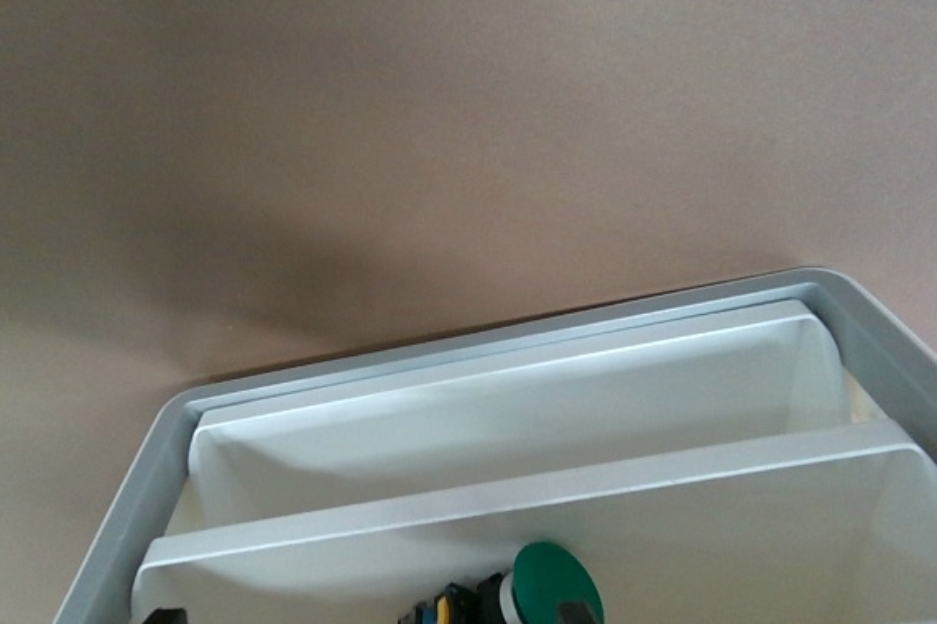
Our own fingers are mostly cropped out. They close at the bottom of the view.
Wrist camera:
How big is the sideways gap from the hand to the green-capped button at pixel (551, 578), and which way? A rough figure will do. Maybe 2 in to the right.
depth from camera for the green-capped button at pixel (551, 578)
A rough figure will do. 8 in or so.
